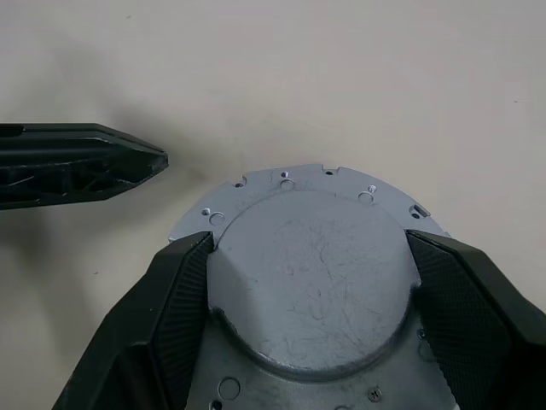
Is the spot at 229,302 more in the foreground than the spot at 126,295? No
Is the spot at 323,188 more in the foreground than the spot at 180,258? No
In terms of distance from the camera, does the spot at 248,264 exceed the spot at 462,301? Yes
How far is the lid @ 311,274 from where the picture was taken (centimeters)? 8.9
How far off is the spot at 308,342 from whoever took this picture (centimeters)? 7.9
